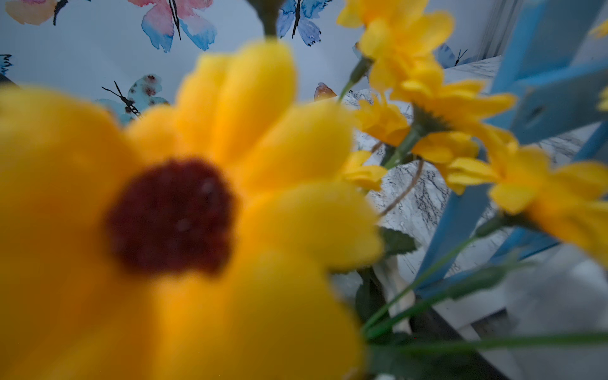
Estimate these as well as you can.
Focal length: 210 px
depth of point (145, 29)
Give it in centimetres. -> I'd say 36.5 centimetres.
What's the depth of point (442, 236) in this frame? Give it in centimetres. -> Depth: 10.6 centimetres.
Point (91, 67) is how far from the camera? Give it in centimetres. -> The camera is 37.2 centimetres from point (91, 67).
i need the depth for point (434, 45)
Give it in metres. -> Depth: 0.071 metres.
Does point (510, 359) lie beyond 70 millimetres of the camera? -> Yes
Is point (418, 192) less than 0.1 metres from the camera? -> No
